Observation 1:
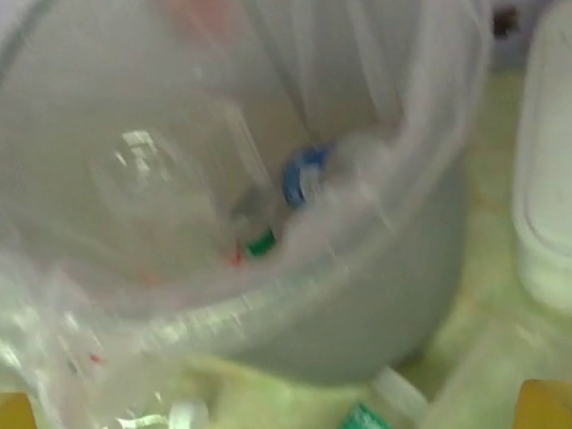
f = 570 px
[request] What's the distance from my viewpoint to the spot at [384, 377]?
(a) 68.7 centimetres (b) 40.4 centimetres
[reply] (b)
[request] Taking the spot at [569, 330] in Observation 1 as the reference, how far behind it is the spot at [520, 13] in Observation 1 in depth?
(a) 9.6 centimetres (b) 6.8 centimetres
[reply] (a)
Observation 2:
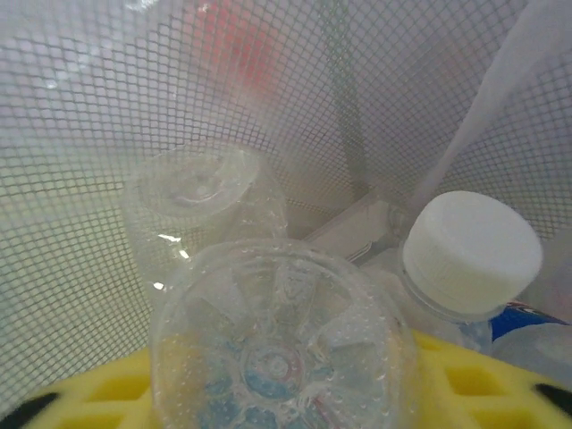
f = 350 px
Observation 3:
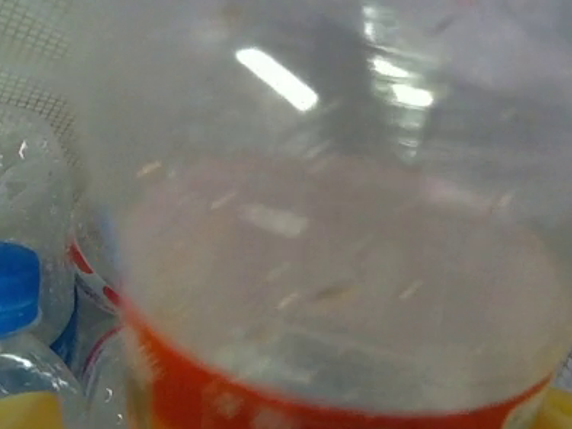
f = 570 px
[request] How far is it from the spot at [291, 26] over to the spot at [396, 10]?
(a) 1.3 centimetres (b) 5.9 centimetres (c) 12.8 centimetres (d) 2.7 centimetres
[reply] (d)
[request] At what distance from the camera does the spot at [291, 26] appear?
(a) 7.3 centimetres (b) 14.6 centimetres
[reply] (b)
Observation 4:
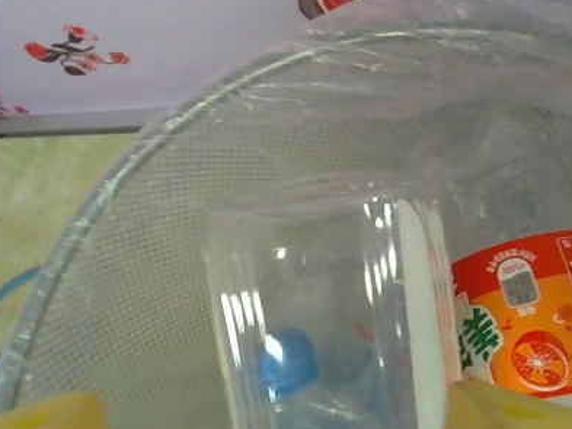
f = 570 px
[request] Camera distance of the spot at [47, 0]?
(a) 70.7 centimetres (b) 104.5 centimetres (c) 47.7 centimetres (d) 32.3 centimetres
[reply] (c)
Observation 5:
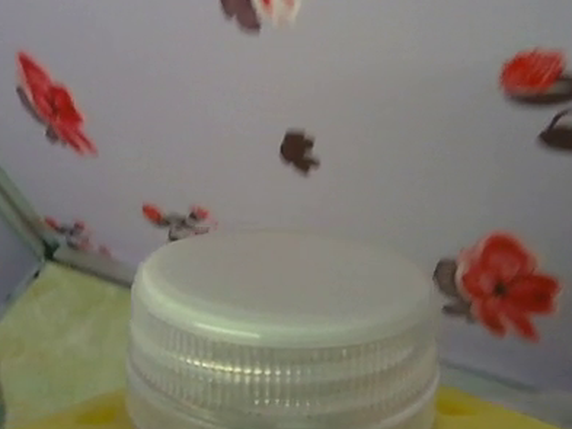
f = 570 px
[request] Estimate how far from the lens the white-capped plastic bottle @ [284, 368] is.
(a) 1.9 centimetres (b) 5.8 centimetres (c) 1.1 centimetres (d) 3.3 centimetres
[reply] (b)
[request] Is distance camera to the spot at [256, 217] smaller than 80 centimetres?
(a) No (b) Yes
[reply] (b)
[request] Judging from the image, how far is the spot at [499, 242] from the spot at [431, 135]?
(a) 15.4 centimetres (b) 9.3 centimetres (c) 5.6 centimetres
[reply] (b)
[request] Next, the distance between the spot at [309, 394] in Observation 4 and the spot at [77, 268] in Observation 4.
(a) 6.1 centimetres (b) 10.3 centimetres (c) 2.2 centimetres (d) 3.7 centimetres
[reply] (b)
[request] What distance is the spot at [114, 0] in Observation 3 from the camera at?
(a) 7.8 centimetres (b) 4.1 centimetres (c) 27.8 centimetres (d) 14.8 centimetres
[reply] (d)
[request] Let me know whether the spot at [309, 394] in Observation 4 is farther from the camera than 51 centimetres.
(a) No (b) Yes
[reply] (a)
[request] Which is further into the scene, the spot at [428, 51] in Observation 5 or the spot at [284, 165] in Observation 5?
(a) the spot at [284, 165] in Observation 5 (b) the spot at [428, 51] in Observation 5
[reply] (a)
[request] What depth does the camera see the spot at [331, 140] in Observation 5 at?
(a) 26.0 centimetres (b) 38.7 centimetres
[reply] (b)
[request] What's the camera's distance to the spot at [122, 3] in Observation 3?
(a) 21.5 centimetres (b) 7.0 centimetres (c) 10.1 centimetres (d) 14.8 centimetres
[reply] (d)
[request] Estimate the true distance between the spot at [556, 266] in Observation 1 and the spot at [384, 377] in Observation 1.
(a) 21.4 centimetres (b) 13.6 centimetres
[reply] (b)
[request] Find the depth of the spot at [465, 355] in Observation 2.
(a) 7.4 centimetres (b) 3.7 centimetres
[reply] (a)
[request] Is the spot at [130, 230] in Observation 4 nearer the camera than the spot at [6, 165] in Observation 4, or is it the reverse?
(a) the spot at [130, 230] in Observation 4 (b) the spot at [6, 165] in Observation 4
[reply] (a)
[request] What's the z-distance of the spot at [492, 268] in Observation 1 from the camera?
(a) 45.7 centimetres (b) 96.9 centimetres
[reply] (a)
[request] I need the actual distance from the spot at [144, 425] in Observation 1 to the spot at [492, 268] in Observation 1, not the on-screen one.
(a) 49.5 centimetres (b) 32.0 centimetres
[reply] (b)
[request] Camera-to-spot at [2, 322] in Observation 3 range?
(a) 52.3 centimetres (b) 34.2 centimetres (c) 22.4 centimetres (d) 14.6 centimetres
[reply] (d)
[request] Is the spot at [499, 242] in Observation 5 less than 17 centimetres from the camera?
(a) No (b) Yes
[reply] (a)
